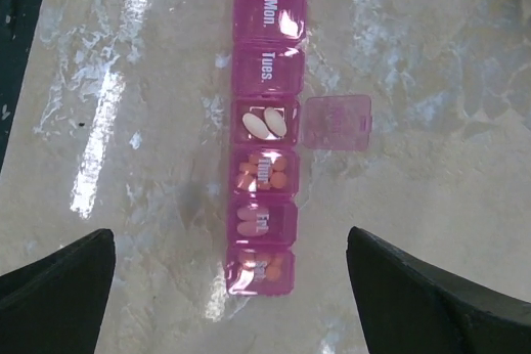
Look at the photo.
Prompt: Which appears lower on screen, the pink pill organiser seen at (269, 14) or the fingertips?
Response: the fingertips

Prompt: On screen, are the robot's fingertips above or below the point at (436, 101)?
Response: below

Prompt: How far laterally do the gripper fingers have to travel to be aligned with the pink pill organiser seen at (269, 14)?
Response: 2.1 cm to the right

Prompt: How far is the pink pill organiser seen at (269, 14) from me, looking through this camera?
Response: 21.4 cm

